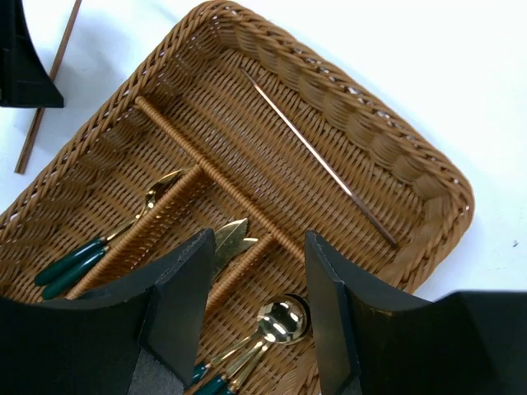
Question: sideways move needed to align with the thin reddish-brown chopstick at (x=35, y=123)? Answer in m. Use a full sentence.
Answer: With respect to the gripper tips, the lateral displacement of the thin reddish-brown chopstick at (x=35, y=123) is 0.264 m to the left.

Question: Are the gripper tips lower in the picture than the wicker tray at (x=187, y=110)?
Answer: Yes.

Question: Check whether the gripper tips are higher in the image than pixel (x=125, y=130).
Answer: No.

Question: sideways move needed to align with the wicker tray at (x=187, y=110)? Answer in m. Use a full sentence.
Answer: With respect to the gripper tips, the lateral displacement of the wicker tray at (x=187, y=110) is 0.081 m to the left.

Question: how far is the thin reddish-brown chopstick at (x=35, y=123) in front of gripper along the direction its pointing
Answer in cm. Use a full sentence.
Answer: The fingertips would draw level with the thin reddish-brown chopstick at (x=35, y=123) after a forward move of 21.4 cm.

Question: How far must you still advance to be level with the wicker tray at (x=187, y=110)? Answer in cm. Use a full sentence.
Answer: Only counting the approach direction, the wicker tray at (x=187, y=110) is forward of the fingertip plane by 19.7 cm.

